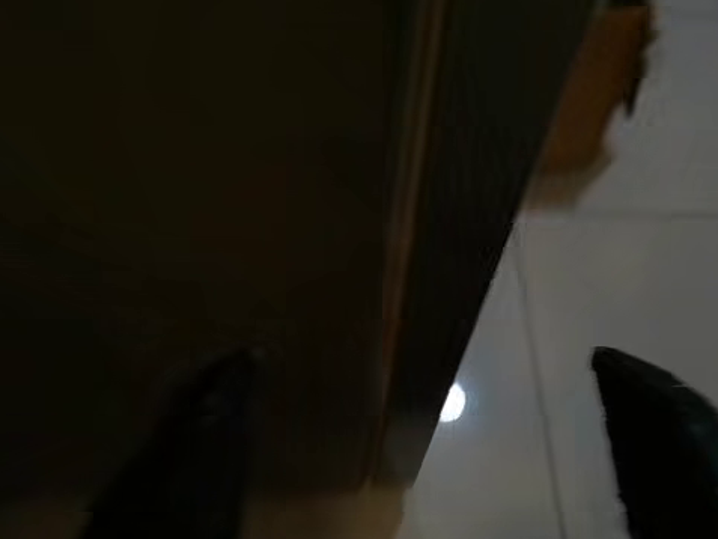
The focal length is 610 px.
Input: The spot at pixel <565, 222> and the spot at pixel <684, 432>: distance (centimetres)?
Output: 86.3 cm
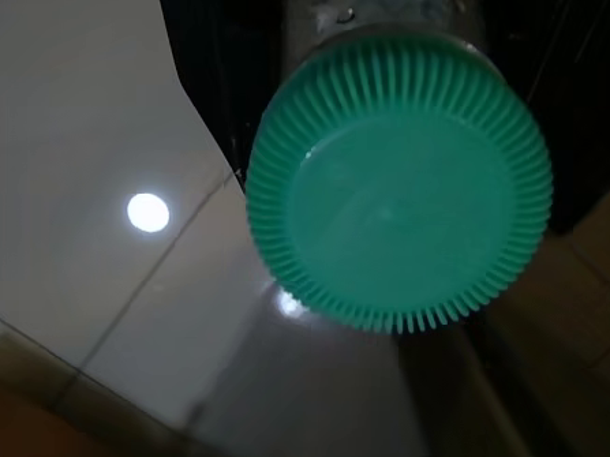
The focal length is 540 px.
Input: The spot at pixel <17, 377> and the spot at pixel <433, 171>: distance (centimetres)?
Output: 84.3 cm
